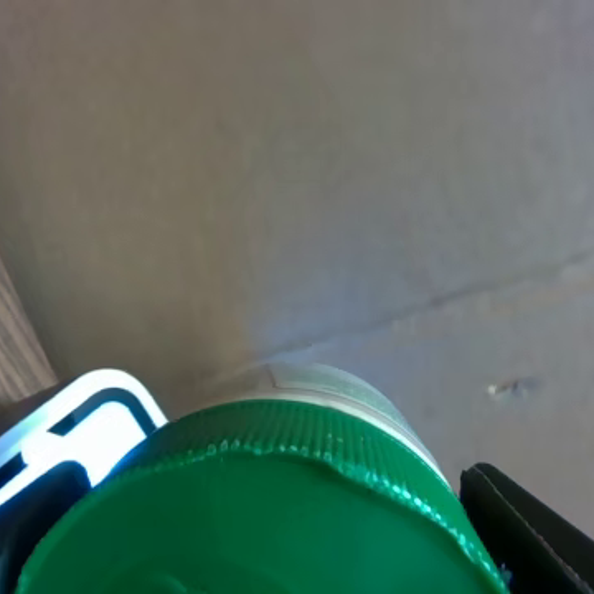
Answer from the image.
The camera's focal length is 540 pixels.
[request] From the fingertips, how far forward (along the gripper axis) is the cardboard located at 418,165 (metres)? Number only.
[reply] 0.149
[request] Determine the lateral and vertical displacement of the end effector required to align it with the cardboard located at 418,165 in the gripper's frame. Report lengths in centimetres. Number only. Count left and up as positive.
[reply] (-5.5, 2.8)
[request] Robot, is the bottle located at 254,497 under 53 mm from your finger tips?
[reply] Yes.
